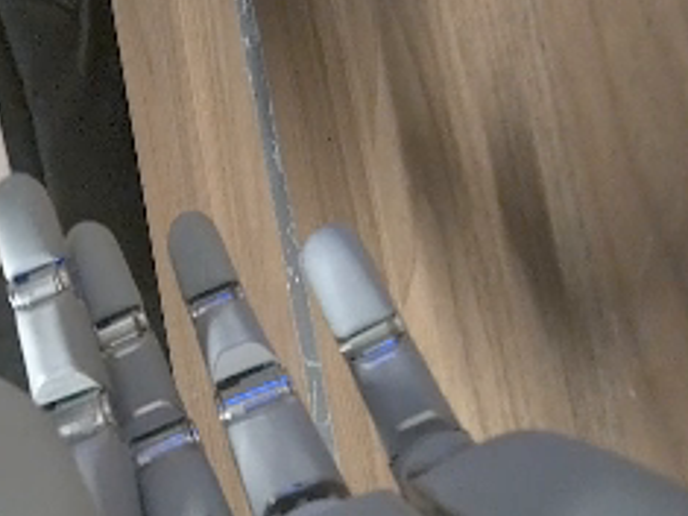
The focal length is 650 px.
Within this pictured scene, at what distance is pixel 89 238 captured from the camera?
0.459 feet

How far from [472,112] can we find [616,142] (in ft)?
0.157

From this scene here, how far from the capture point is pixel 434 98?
23.9 cm

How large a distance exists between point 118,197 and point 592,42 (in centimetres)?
46.3

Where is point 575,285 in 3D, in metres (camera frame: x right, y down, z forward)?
(0.054, 0.009, 0.198)

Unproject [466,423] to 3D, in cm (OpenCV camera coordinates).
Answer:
(3.8, 5.1, 23.6)

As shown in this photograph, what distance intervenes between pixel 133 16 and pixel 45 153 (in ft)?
0.422

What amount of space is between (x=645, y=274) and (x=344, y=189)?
5.12 inches

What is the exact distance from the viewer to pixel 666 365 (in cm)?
17.9

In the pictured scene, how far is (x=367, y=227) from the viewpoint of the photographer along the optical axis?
0.277m

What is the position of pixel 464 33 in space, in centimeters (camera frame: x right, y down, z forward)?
(2.9, -5.8, 22.6)

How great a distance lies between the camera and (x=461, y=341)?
0.774 ft

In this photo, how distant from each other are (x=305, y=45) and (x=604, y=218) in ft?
0.513

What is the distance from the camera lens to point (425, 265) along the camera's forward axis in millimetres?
249

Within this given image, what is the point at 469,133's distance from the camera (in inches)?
8.93

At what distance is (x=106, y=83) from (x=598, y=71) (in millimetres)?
503

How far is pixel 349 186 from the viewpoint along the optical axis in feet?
0.934

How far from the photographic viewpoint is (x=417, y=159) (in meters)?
0.248
